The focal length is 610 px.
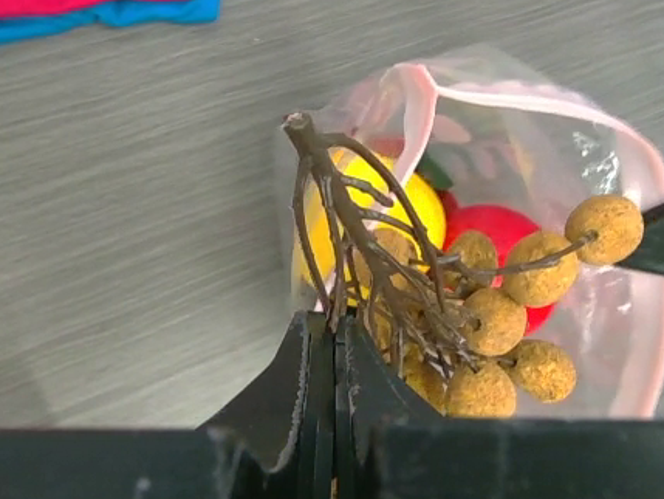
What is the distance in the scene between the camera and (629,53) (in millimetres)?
528

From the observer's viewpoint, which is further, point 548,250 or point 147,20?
point 147,20

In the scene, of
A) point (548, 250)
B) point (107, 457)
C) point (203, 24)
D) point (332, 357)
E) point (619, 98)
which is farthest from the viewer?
point (619, 98)

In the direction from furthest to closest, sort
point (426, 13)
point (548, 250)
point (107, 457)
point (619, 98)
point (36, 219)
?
point (619, 98) → point (426, 13) → point (36, 219) → point (548, 250) → point (107, 457)

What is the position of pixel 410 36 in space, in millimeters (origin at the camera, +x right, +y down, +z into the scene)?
(63, -169, 480)

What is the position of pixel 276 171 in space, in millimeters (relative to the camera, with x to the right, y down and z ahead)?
(-41, -57, 449)

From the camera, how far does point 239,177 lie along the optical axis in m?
0.442

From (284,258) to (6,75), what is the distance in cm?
22.4

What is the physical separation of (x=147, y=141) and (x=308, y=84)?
0.125 m

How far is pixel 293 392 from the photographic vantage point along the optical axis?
9.4 cm

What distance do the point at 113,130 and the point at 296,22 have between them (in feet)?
0.515

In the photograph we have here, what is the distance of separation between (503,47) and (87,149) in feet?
1.098

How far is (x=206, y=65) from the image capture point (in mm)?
442

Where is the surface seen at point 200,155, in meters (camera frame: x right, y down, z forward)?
(-0.094, -0.067, 0.437)

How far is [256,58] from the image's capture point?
451 millimetres

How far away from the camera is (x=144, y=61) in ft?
1.416

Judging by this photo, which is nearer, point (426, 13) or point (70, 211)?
point (70, 211)

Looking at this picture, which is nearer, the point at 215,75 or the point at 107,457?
the point at 107,457

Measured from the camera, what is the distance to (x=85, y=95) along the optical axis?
0.421 m

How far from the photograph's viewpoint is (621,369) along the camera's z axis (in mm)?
238

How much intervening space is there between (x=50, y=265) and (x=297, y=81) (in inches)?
8.58

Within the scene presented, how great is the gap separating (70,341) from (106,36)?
0.212m

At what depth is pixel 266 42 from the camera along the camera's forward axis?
453mm
